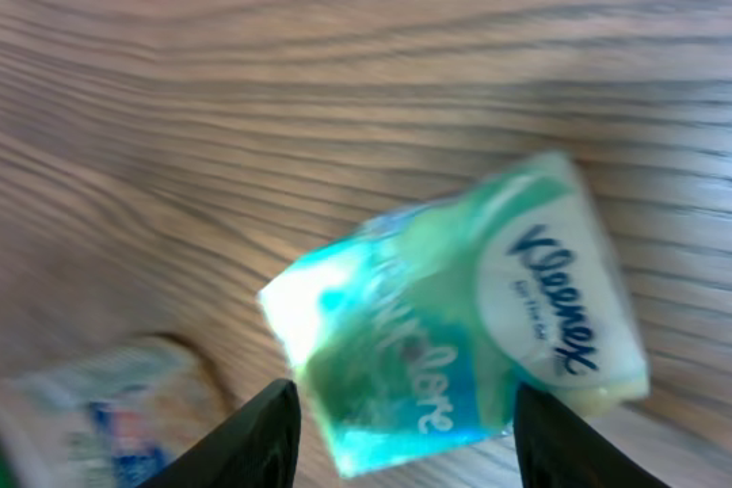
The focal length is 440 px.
Input: Figure out the three-component gripper-frame offset to the teal packet.
Output: Right: 0.4 inches / up: 0.9 inches / forward: 0.1 inches
